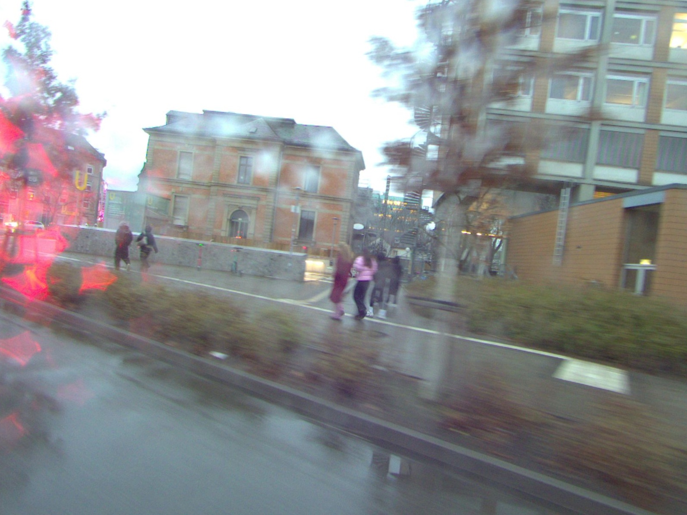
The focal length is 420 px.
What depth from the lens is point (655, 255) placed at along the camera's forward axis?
16.5 metres

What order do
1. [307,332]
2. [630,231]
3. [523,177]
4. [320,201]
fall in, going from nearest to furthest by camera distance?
[523,177] → [307,332] → [630,231] → [320,201]

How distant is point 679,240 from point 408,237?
2203 centimetres

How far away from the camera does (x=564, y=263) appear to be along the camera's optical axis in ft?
66.8

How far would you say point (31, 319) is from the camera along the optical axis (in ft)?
29.3

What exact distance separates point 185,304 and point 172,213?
37.6 metres

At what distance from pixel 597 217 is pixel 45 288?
1958 centimetres

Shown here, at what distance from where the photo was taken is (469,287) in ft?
38.7

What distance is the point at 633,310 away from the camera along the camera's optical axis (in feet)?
26.9

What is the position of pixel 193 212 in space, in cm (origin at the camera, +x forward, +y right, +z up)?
(4057, -1415, 408)

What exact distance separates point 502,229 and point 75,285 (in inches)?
501

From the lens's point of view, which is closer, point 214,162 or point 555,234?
point 555,234

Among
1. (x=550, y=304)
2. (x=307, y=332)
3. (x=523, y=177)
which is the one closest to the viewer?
(x=523, y=177)

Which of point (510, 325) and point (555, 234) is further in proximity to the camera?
point (555, 234)

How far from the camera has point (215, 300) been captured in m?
7.53

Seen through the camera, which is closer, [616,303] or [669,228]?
[616,303]

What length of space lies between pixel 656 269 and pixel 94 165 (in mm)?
17931

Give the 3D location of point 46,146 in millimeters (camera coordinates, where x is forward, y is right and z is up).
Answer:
(11312, -7742, 2776)

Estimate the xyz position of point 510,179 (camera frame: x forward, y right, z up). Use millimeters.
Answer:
(4619, 1827, 820)

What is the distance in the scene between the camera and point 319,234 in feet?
129

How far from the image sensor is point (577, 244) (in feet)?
64.0

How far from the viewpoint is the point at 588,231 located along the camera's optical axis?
736 inches

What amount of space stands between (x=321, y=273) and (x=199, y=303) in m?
24.9
